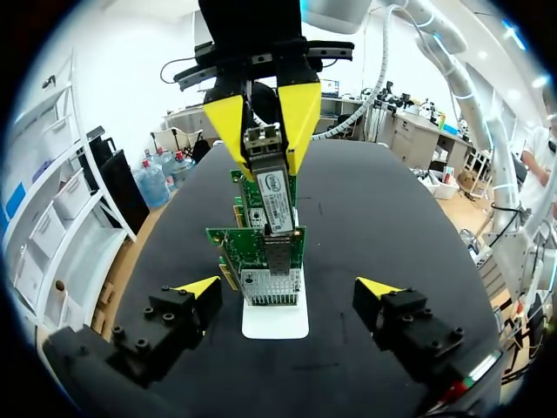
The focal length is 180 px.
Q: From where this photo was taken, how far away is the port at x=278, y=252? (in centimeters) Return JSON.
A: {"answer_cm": 11.2}
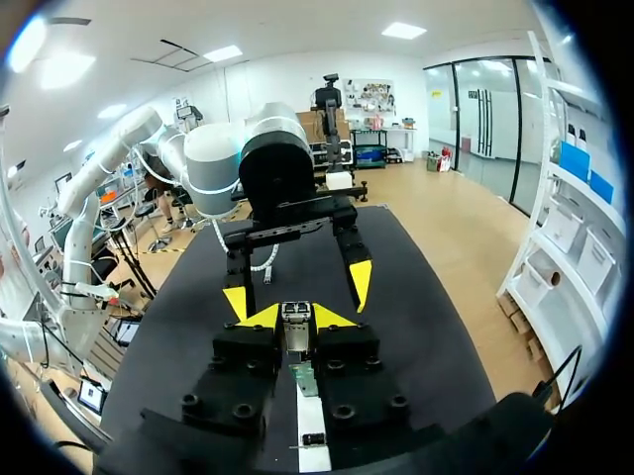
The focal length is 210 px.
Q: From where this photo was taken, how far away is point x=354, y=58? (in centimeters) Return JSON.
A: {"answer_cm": 298.2}
